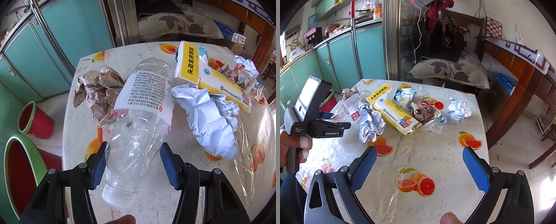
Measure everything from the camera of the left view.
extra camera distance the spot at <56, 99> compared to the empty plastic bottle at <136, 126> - 0.694 m.
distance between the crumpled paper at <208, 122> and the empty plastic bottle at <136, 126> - 0.077 m.
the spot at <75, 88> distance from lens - 0.211 m.
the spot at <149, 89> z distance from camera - 0.102 m.
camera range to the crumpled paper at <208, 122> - 0.101 m.
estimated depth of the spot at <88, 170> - 0.069 m.
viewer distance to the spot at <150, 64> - 0.123 m.
